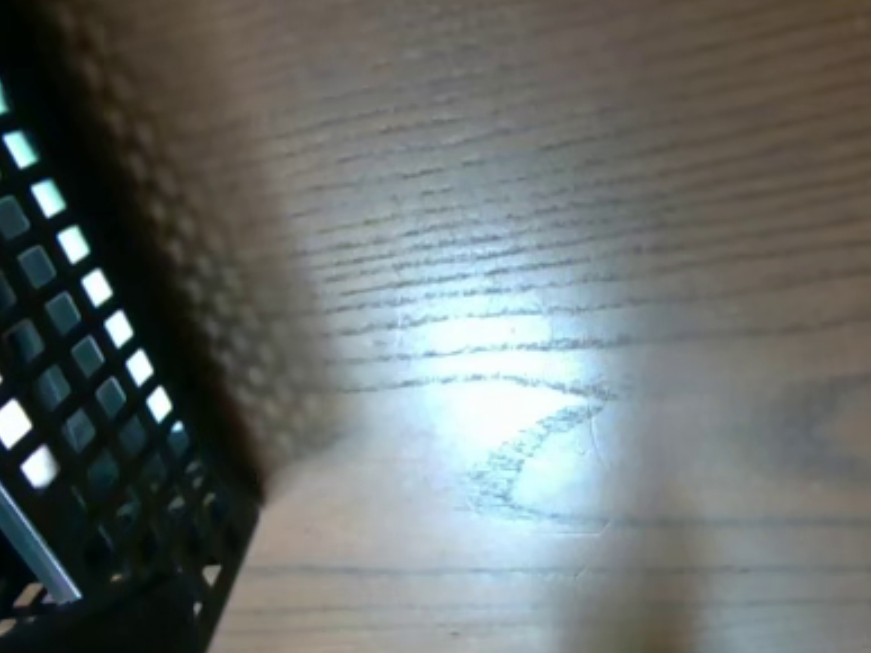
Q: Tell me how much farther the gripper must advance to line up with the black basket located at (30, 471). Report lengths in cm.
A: 6.0 centimeters
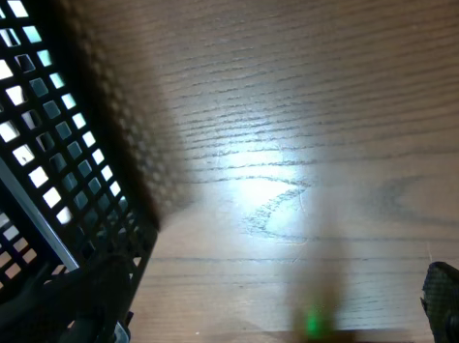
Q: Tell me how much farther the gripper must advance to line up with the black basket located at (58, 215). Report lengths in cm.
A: 6.1 centimeters
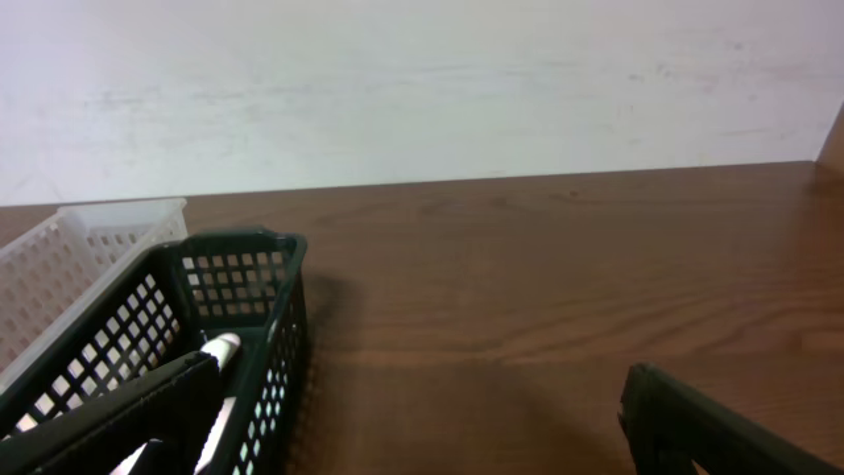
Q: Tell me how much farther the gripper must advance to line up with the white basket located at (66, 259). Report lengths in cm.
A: 26.5 centimeters
